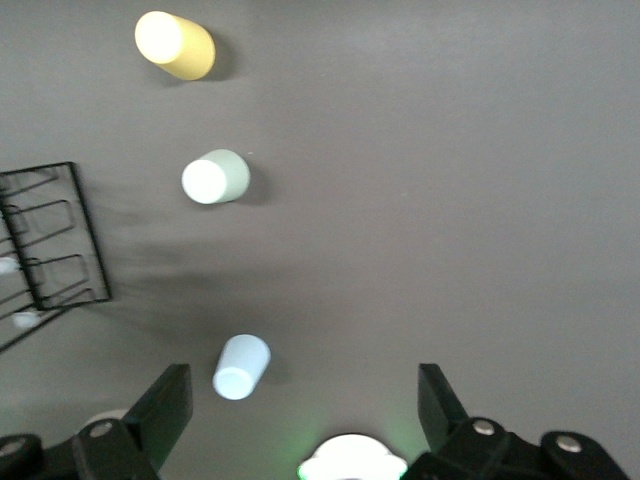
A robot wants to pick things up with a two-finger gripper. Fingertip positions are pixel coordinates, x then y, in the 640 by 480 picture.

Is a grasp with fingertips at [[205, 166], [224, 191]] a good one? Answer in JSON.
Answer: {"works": false, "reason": "too_narrow"}

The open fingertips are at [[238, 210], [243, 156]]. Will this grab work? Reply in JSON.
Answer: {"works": false, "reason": "slips"}

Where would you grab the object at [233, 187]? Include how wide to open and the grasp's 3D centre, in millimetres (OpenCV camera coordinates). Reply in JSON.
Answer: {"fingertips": [[204, 150], [227, 207]], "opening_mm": 79, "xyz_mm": [-140, -81, 507]}

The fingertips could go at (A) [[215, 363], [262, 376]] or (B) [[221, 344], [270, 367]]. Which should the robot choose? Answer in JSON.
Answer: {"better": "A", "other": "slips"}

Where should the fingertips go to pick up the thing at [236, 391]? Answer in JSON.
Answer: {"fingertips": [[213, 360], [264, 381]]}

